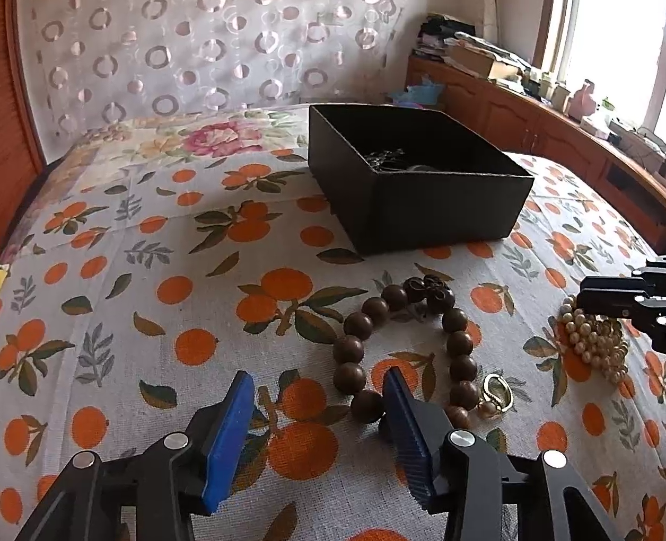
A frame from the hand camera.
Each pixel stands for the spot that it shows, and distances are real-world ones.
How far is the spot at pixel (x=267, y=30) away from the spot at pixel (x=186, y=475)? approximately 209.4 centimetres
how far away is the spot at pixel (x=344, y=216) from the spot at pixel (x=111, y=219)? approximately 17.9 centimetres
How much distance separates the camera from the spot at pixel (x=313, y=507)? approximately 9.6 centimetres
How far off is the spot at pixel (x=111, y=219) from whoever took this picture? approximately 20.9 centimetres
